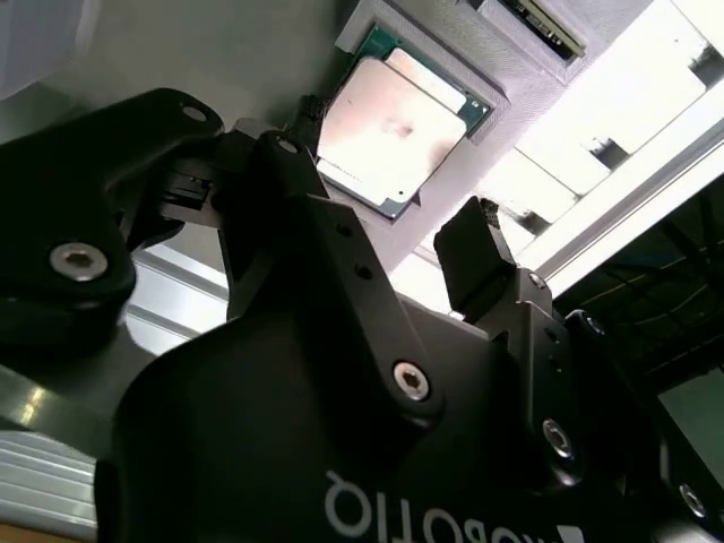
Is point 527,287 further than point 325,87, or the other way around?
point 325,87

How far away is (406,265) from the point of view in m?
0.21

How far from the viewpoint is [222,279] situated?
0.22m

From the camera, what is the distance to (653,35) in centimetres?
14.9

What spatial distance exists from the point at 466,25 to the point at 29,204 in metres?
0.13

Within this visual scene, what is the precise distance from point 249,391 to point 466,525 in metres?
0.04

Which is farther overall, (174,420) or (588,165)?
(588,165)

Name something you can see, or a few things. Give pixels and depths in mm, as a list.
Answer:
- cpu (390, 130): 151 mm

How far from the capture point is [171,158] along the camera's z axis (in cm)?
9.4

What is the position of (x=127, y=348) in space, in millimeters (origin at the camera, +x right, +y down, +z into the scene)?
(-35, 12, 67)

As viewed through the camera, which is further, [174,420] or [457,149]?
[457,149]

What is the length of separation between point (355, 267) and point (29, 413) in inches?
2.14

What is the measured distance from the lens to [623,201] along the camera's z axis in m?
0.19

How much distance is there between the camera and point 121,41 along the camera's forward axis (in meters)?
0.15

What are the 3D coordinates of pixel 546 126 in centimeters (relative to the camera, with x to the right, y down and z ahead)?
(7.1, -5.5, 17.0)

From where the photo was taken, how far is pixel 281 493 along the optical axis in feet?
0.18

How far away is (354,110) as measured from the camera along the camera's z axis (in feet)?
0.48

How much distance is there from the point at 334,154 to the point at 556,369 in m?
0.10
